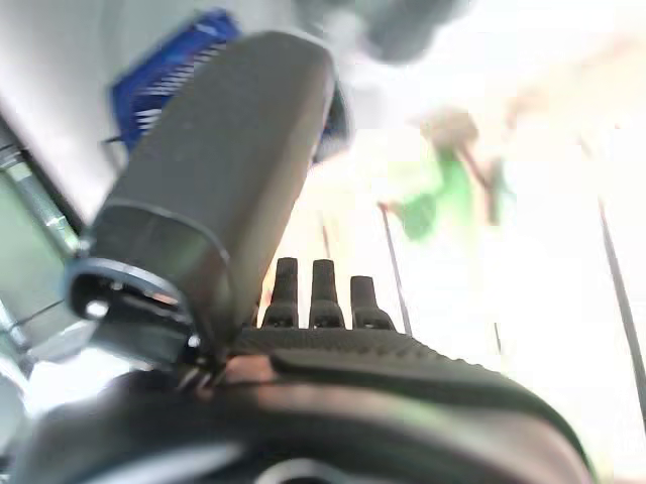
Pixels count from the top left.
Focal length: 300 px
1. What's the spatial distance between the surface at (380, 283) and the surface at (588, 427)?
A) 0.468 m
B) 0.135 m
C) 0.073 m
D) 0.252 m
D
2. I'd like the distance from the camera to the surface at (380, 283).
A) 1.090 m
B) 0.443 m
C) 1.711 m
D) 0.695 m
B
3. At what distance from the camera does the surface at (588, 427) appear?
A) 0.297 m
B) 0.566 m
A
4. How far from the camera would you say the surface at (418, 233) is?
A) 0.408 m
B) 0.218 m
A
